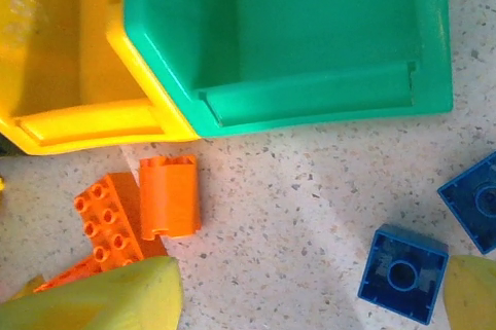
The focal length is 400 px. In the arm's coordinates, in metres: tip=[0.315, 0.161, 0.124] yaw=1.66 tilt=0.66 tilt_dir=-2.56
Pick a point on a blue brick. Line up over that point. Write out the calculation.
Blue brick: pixel (403, 273)
Where the gripper would land: (386, 222)
Error right in the image ≈ 0.009 m
Error up in the image ≈ -0.021 m
Image right, in the arm's axes = (cos(yaw), sin(yaw)) = (cos(1.66), sin(1.66)) = (-0.089, 0.996)
Image up, in the arm's axes = (-sin(yaw), cos(yaw)) = (-0.996, -0.089)
Move = error right * image right + error up * image up = 0.009 * (-0.089, 0.996) + (-0.021) * (-0.996, -0.089) = (0.020, 0.011) m
Goal = tip + move = (0.315, 0.161) + (0.020, 0.011) = (0.335, 0.172) m
Distance to move = sqrt(0.020^2 + 0.011^2) = 0.023 m
Lined up before moving (within 0.02 m)? 0.023 >= 0.02, so no
